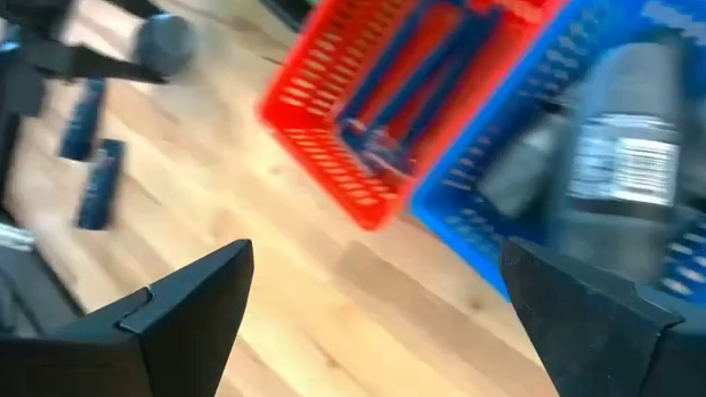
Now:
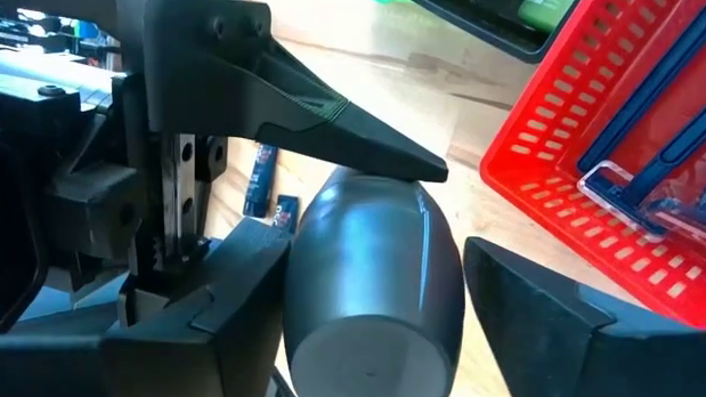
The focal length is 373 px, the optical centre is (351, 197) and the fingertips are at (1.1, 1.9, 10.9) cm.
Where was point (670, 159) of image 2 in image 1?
[384, 117]
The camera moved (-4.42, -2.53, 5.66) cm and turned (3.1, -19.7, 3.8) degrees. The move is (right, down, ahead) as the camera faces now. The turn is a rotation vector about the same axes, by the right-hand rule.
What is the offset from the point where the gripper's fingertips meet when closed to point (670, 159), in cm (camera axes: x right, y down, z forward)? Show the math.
Same point in image 1: (384, 117)
Lens distortion: small
Without the rotation = (384, 117) rotated by (-3.1, 19.7, -3.8) degrees = (516, 125)
Shift in x = 516 - 670 = -154 px
Pixels from centre = 516 - 351 = 165 px
Depth = (focal length * move right - pixels from centre * move ahead) / shift = (373 * (-4.42) - 165 * 5.66) / (-154) = (-1648.66 - 933.9) / (-154) = -2582.56 / (-154) = 16.8 cm
Right of the camera ≈ 14.6 cm
Down from the camera ≈ -1.8 cm
From the fingertips = (right, down, depth) - fingertips = (14.6, -1.8, 16.8) - (1.1, 1.9, 10.9) = (13.5, -3.7, 5.9) cm
Is that point where the fingertips would close? no
